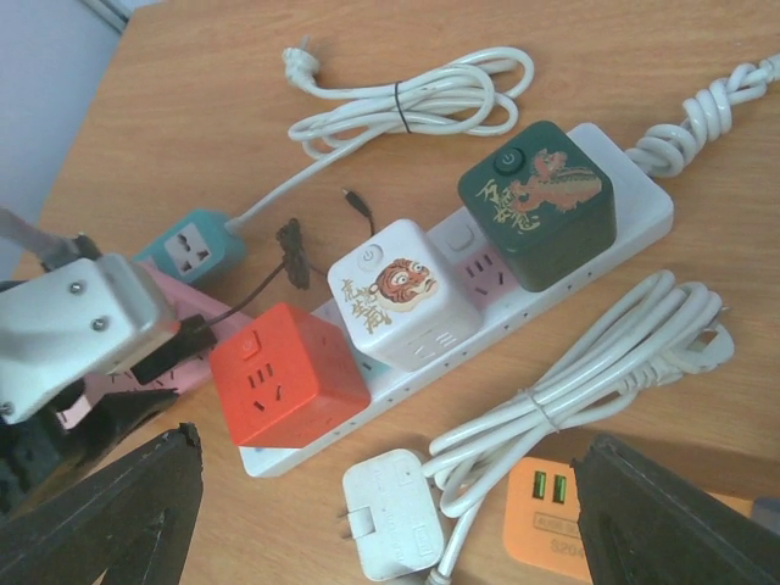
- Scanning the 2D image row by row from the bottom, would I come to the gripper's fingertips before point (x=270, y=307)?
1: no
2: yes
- 2: yes
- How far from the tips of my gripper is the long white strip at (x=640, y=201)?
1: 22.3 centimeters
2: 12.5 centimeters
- 1: 22.3 centimeters
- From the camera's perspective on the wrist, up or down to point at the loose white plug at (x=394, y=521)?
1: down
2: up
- 1: down
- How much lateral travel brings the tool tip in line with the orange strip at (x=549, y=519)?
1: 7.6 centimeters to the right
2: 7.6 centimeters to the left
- 1: 7.6 centimeters to the right
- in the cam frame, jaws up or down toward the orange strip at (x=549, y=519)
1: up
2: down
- 2: down
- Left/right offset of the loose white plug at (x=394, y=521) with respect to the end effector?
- 0.3 centimeters to the right.
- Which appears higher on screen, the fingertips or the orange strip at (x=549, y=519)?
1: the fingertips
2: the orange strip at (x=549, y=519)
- 1: the fingertips
